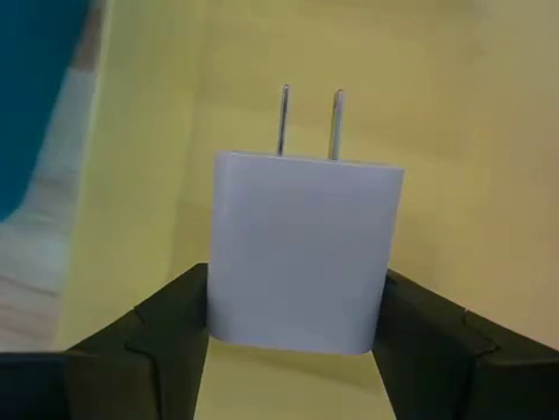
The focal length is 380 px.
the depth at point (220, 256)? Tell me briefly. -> 8.4 centimetres, roughly.
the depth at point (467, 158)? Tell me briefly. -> 16.2 centimetres, roughly.
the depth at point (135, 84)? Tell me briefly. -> 16.5 centimetres, roughly.
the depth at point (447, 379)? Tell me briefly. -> 6.7 centimetres, roughly.
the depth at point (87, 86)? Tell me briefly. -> 16.5 centimetres, roughly.
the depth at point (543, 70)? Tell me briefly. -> 16.2 centimetres, roughly.
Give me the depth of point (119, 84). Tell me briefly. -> Approximately 16.5 centimetres.
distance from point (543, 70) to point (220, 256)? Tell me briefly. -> roughly 15.8 centimetres
